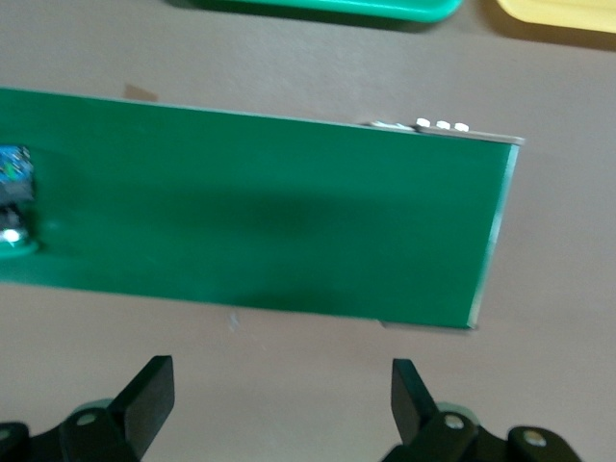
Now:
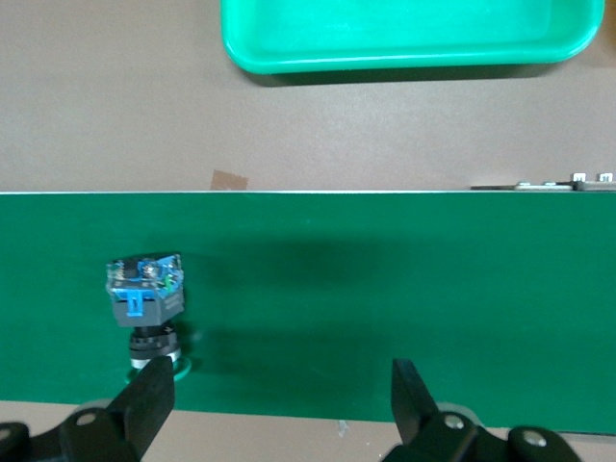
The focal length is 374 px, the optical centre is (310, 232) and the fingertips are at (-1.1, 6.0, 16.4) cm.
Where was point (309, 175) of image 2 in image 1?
[215, 99]
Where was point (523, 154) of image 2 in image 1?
[399, 101]
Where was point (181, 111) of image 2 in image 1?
[94, 20]
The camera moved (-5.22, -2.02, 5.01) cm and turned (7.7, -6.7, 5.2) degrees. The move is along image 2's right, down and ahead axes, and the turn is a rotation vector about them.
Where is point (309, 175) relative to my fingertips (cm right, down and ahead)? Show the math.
In image 1: (215, 99)
Lens distortion: small
Without the rotation = (215, 99) rotated by (-7.7, 6.7, -5.2) degrees = (254, 162)
Shift in x = 254 − 309 = -55 px
Pixels from centre = 254 − 310 = -56 px
Depth = (focal length × move right − pixels from centre × move ahead) ÷ shift = (374 × (-5.22) − (-56) × 5.01) ÷ (-55) = (-1952.28 − (-280.56)) ÷ (-55) = -1671.72 ÷ (-55) = 30.4 cm
Right of the camera = (x − centre x) × depth ÷ focal length = (309 − 310) × 30.4 ÷ 374 = -0.1 cm
Down from the camera = (y − centre y) × depth ÷ focal length = (175 − 232) × 30.4 ÷ 374 = -4.6 cm
From the fingertips = (right, down, depth) − fingertips = (-0.1, -4.6, 30.4) − (-1.1, 6.0, 16.4) = (1.0, -10.6, 14.0) cm
Between the fingers? no
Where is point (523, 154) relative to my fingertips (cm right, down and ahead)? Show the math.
In image 1: (399, 101)
Lens distortion: small
Without the rotation = (399, 101) rotated by (-7.7, 6.7, -5.2) degrees = (432, 143)
Shift in x = 432 − 523 = -91 px
Pixels from centre = 432 − 310 = 122 px
Depth = (focal length × move right − pixels from centre × move ahead) ÷ shift = (374 × (-5.22) − 122 × 5.01) ÷ (-91) = (-1952.28 − 611.22) ÷ (-91) = -2563.5 ÷ (-91) = 28.2 cm
Right of the camera ≈ 16.3 cm
Down from the camera ≈ -5.9 cm
From the fingertips = (right, down, depth) − fingertips = (16.3, -5.9, 28.2) − (-1.1, 6.0, 16.4) = (17.4, -11.9, 11.8) cm
Between the fingers? no
